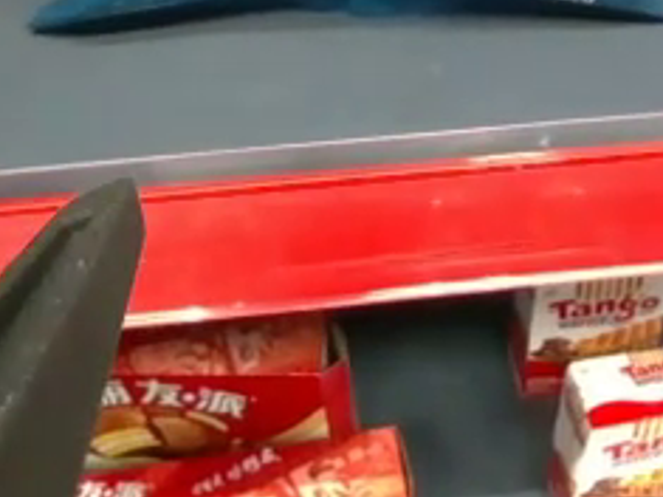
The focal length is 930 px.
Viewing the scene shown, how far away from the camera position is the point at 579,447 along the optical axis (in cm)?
53.9

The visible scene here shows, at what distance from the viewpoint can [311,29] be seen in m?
0.304

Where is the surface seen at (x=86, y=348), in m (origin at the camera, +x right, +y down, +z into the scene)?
(-0.027, 0.011, 0.106)

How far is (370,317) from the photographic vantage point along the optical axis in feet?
2.370

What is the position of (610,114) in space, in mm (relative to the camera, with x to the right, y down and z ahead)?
(82, -40, 262)

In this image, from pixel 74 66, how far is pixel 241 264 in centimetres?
9.0

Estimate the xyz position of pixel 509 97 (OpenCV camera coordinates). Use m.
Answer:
(0.054, -0.045, 0.271)

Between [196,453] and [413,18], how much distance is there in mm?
420

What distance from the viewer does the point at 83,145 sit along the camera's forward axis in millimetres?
273

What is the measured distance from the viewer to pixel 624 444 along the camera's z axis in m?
0.533

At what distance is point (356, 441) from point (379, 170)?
0.319 metres

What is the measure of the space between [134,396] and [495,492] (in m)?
0.251

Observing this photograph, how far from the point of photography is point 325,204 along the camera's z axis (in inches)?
10.31

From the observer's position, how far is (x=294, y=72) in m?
0.289

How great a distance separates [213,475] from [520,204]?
1.113 ft

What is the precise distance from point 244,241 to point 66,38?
4.08 inches

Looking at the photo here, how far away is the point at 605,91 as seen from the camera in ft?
0.884

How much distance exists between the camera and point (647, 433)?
528 mm
